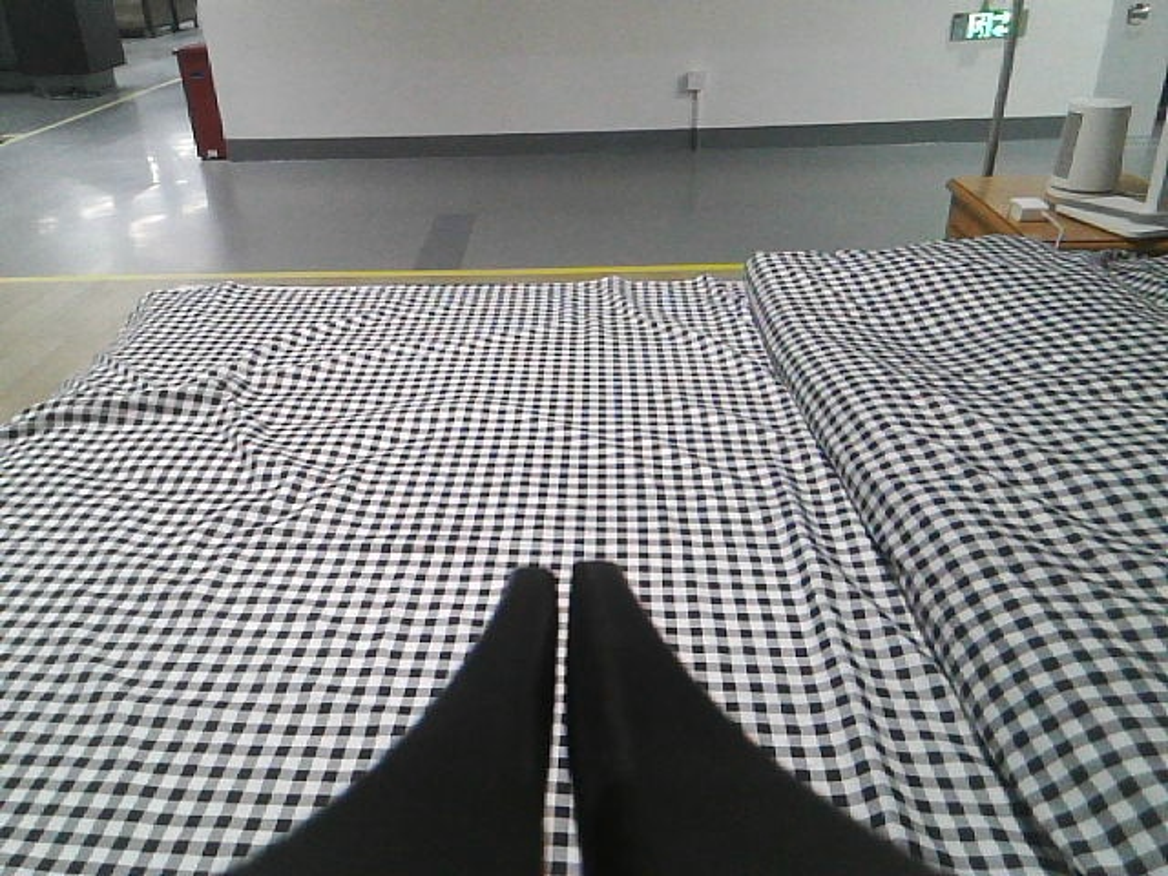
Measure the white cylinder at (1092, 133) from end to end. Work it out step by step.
Physical size: about 18.3 cm
Edge pixels: (1082, 193), (1098, 99)
Size in pixels = sqrt((1098 - 1082)^2 + (193 - 99)^2) = 95 px
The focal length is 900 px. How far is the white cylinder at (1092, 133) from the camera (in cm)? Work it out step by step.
Distance = focal length * physical size / size in pixels = 900 * 18.3 / 95 = 173.4 cm
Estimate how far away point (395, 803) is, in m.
0.067
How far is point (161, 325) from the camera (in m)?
1.423
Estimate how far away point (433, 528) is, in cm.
91.4
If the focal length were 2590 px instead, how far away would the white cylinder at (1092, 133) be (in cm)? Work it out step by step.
Distance = focal length * physical size / size in pixels = 2590 * 18.3 / 95 = 498.9 cm
